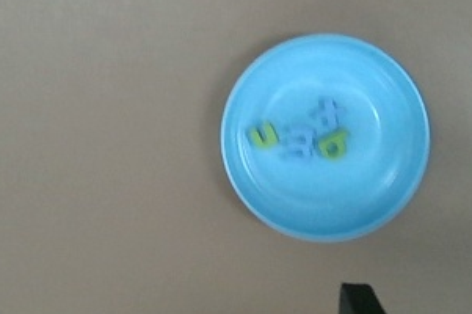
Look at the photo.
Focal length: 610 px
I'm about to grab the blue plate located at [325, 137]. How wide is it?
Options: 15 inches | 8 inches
8 inches
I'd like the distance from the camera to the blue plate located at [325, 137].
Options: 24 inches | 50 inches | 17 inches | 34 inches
24 inches
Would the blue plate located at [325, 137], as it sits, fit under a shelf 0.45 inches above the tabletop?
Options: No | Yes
No
